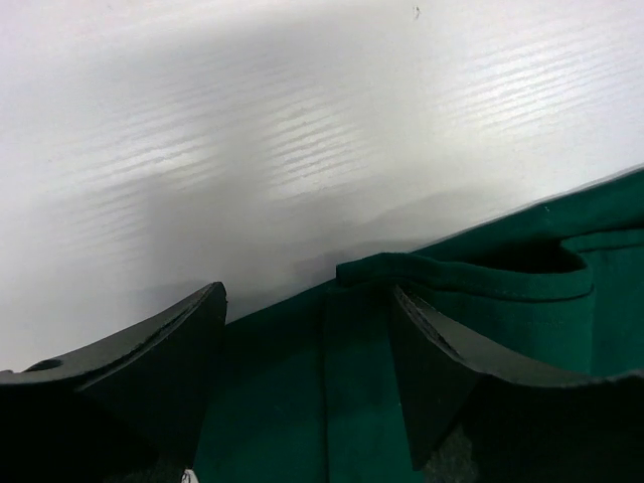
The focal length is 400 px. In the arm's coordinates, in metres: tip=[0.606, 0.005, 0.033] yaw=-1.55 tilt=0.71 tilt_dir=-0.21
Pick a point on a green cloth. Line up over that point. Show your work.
Green cloth: pixel (544, 281)
Spot straight below the gripper: (303, 284)
Error right in the image: about 0.082 m
Error up in the image: about 0.006 m
Image right, in the arm's axes = (cos(yaw), sin(yaw)) = (cos(-1.55), sin(-1.55)) = (0.021, -1.000)
Image up, in the arm's axes = (-sin(yaw), cos(yaw)) = (1.000, 0.021)
Move = error right * image right + error up * image up = 0.082 * (0.021, -1.000) + 0.006 * (1.000, 0.021) = (0.008, -0.082) m
Goal = tip + move = (0.606, 0.005) + (0.008, -0.082) = (0.614, -0.077) m
Length of the move = sqrt(0.008^2 + (-0.082)^2) = 0.082 m
Lined up to begin with (within 0.02 m)? 0.082 >= 0.02, so no
